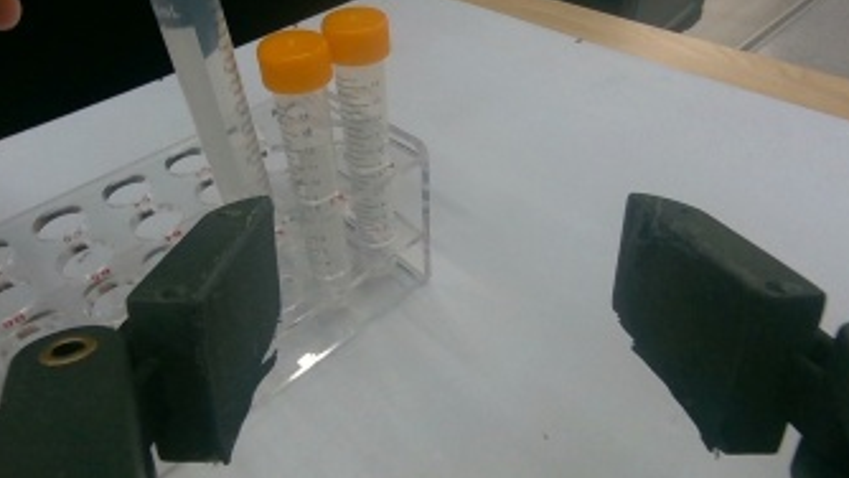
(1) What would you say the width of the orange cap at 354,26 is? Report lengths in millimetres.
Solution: 18 millimetres.
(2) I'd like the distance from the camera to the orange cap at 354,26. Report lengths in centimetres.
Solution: 16.5 centimetres.
